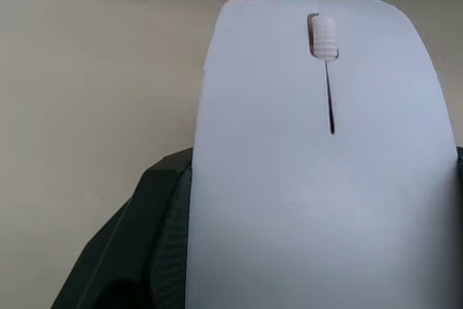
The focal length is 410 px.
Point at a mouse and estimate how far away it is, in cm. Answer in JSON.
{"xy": [329, 250], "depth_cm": 6.8}
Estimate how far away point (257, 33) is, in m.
0.094
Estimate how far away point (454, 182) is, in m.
0.077
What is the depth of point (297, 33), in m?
0.094
